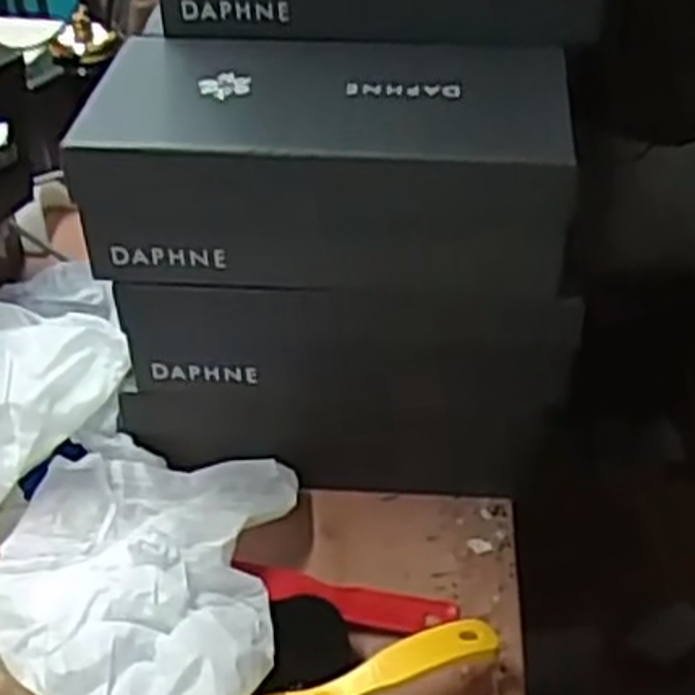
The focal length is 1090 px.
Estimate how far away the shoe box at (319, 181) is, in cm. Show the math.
Edge pixels: (60, 156), (575, 168)
True size ≈ 32.8 cm
Size in the image = √((575 − 60)² + (168 − 156)²) = 515 px
Distance = focal length × true size / size in the image = 1090 × 32.8 / 515 = 69.4 cm
